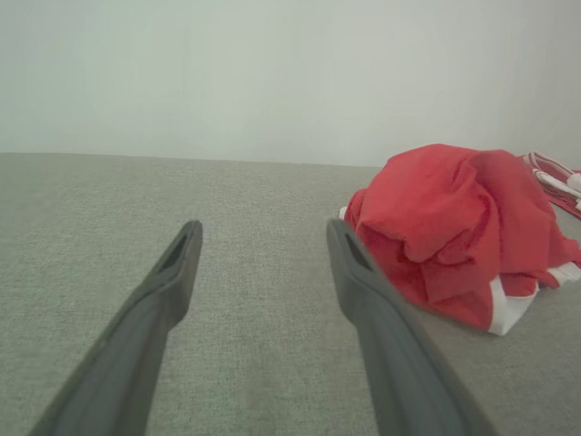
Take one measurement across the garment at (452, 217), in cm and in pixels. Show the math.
Actual size: about 14.0 cm
Endpoints: (404, 152), (523, 311)
Size in pixels = sqrt((523 - 404)^2 + (311 - 152)^2) = 199 px
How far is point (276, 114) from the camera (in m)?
0.55
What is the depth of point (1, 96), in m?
0.48
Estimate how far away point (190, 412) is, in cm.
15.4
